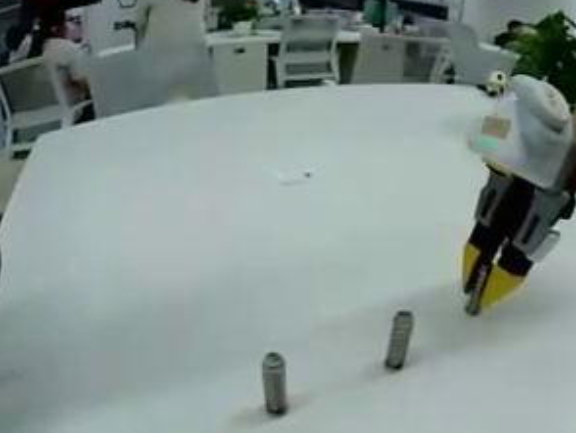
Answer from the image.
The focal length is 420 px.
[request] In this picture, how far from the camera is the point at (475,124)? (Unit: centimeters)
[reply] Approximately 96.7 centimeters.
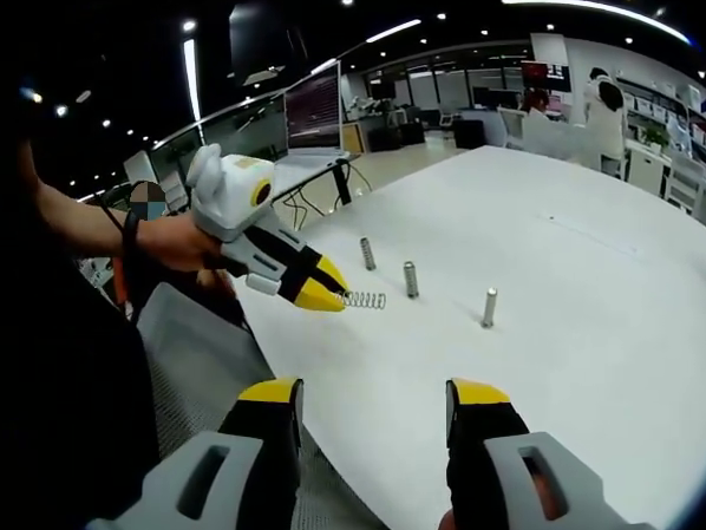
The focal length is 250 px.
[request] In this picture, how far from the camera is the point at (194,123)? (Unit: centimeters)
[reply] Approximately 428.1 centimeters.
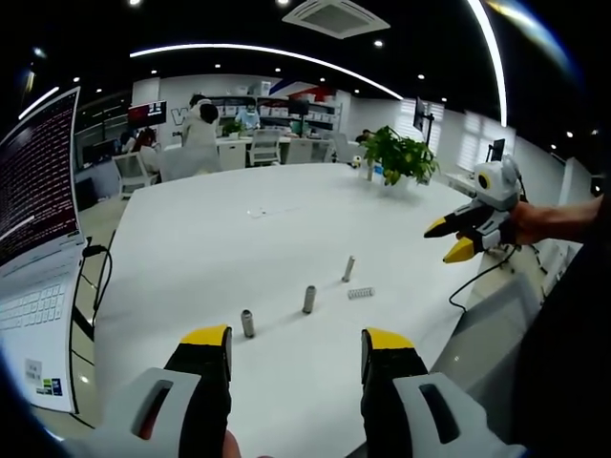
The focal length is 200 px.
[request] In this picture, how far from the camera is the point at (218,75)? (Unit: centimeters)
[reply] Approximately 395.7 centimeters.
